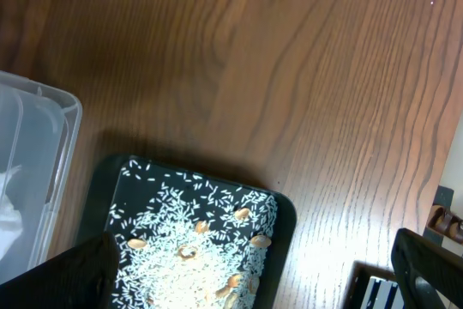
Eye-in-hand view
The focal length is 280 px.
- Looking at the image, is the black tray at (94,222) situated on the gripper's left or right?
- Left!
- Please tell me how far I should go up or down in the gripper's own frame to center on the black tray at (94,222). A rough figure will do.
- The gripper should go 0.11 m down.
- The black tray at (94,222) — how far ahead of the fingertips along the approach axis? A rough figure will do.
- Estimated 0.15 m.
